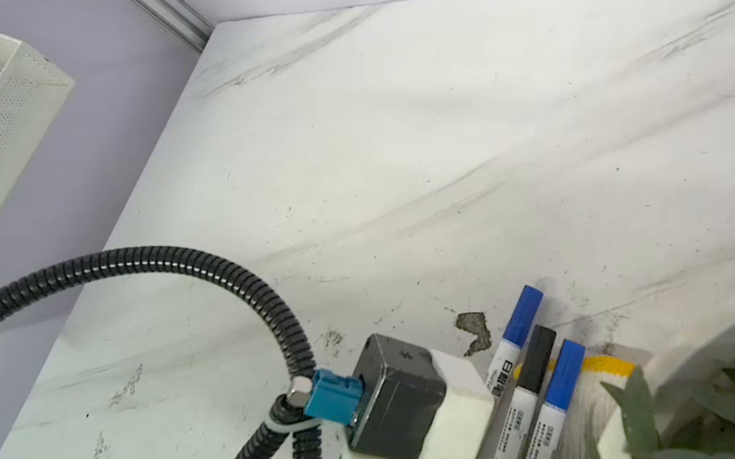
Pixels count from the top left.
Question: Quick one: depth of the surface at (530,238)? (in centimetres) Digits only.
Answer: 33.8

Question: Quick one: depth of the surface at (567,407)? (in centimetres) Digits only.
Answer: 26.7

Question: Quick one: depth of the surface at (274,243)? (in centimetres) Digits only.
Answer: 50.5

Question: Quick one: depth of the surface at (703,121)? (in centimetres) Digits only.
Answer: 28.8

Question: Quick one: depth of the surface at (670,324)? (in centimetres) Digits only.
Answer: 26.3

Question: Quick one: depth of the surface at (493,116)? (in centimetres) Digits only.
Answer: 39.6

